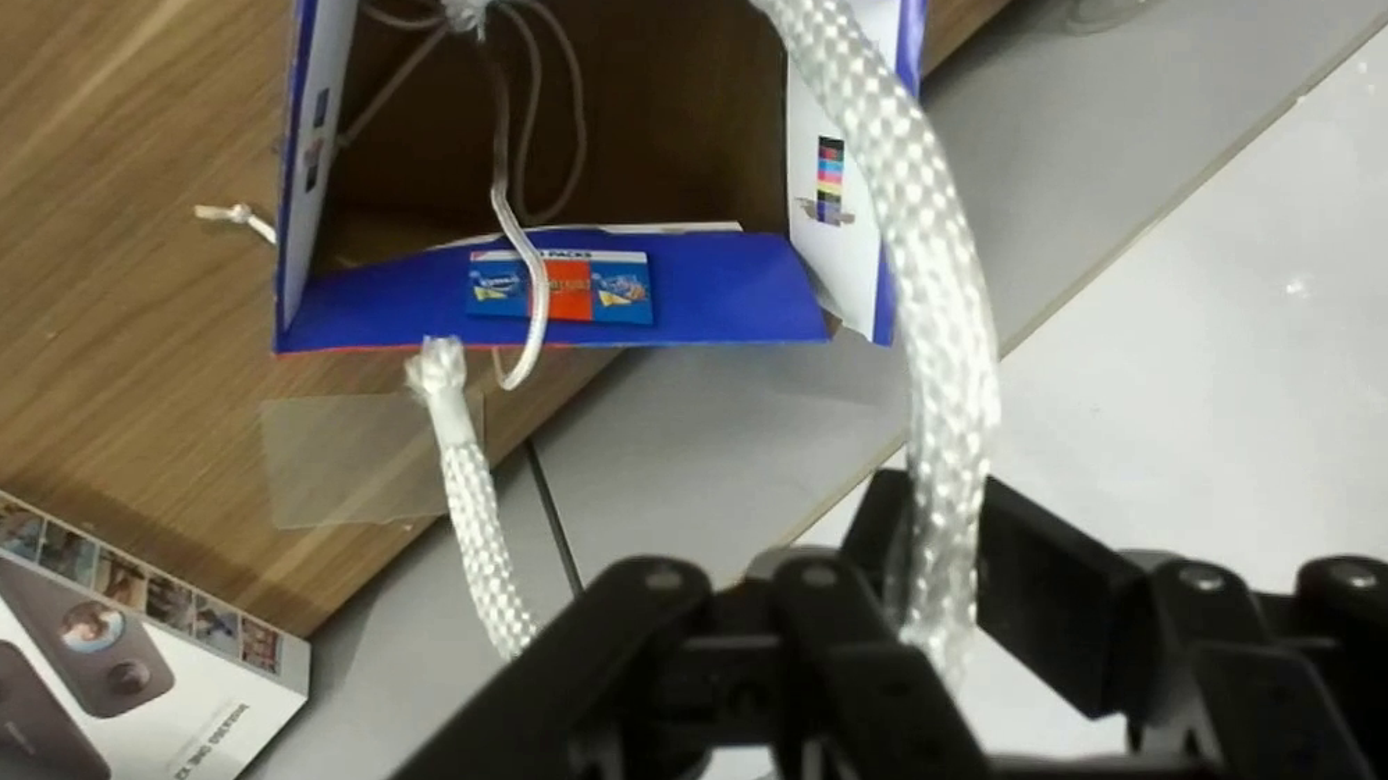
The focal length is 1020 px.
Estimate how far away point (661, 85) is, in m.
0.626
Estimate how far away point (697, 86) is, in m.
0.633
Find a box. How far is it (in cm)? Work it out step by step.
Location: (38, 647)
Edge pixels: (31, 753), (126, 555)
Apparent size = √((126 − 31)² + (753 − 555)²) = 220 px
Physical size ≈ 12.4 cm
Distance from the camera = focal length × physical size / apparent size = 1020 × 12.4 / 220 = 57.5 cm
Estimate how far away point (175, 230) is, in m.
0.573
